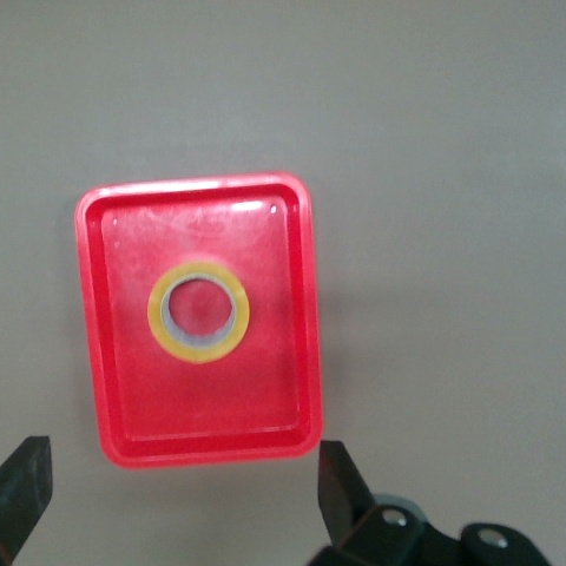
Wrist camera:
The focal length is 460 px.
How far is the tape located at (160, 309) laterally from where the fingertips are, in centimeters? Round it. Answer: Left by 5 cm
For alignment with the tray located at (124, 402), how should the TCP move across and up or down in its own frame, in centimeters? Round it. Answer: Left by 10 cm, then down by 13 cm
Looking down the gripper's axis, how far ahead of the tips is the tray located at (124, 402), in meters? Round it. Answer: Approximately 0.39 m
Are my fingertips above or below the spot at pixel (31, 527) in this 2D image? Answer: Above
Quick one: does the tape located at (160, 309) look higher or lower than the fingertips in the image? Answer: Higher
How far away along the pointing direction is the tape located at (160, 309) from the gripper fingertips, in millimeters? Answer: Approximately 340 mm
